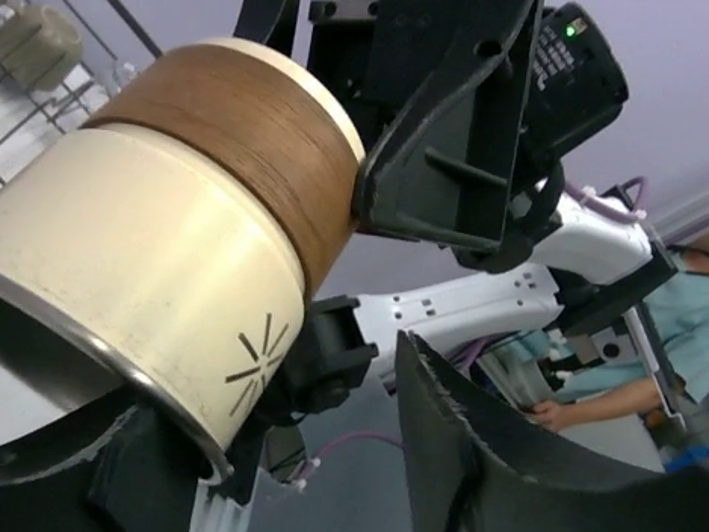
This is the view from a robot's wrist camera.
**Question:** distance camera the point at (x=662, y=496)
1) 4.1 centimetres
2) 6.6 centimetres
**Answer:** 1)

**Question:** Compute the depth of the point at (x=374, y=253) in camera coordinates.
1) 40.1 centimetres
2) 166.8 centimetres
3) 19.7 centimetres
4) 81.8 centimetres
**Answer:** 4)

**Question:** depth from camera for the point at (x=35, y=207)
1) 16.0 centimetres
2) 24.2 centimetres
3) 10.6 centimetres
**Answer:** 3)

